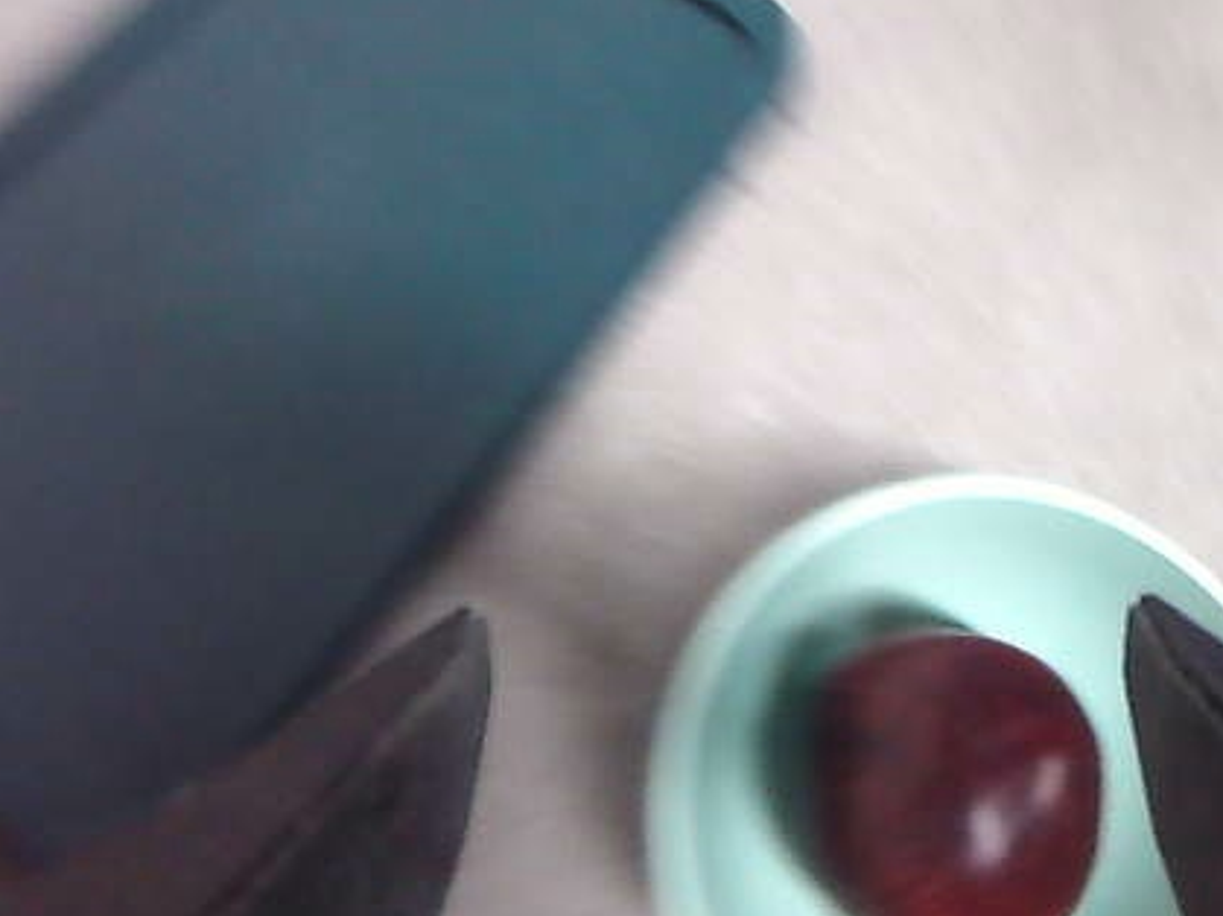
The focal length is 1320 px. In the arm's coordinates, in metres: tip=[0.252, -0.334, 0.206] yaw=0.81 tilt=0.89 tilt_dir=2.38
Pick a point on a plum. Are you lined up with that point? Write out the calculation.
Plum: pixel (964, 794)
Where the gripper would land if lowered vertically: (820, 873)
Error right in the picture ~ 0.025 m
Error up in the picture ~ 0.009 m
Picture right, in the arm's axes = (cos(yaw), sin(yaw)) = (cos(0.81), sin(0.81)) = (0.689, 0.724)
Picture up, in the arm's axes = (-sin(yaw), cos(yaw)) = (-0.724, 0.689)
Move = error right * picture right + error up * picture up = 0.025 * (0.689, 0.724) + 0.009 * (-0.724, 0.689) = (0.011, 0.024) m
New position = tip + move = (0.252, -0.334) + (0.011, 0.024) = (0.263, -0.310) m
Distance to move = sqrt(0.011**2 + 0.024**2) = 0.026 m
Lined up (within 0.02 m)? 0.026 >= 0.02, so no
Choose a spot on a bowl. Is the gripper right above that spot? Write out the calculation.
Bowl: pixel (722, 789)
Where the gripper would land if lowered vertically: (820, 873)
Error right in the picture ~ -0.020 m
Error up in the picture ~ 0.018 m
Picture right, in the arm's axes = (cos(yaw), sin(yaw)) = (cos(0.81), sin(0.81)) = (0.689, 0.724)
Picture up, in the arm's axes = (-sin(yaw), cos(yaw)) = (-0.724, 0.689)
Move = error right * picture right + error up * picture up = -0.020 * (0.689, 0.724) + 0.018 * (-0.724, 0.689) = (-0.027, -0.002) m
New position = tip + move = (0.252, -0.334) + (-0.027, -0.002) = (0.225, -0.336) m
Distance to move = sqrt((-0.027)**2 + (-0.002)**2) = 0.027 m
Lined up (within 0.02 m)? 0.027 >= 0.02, so no
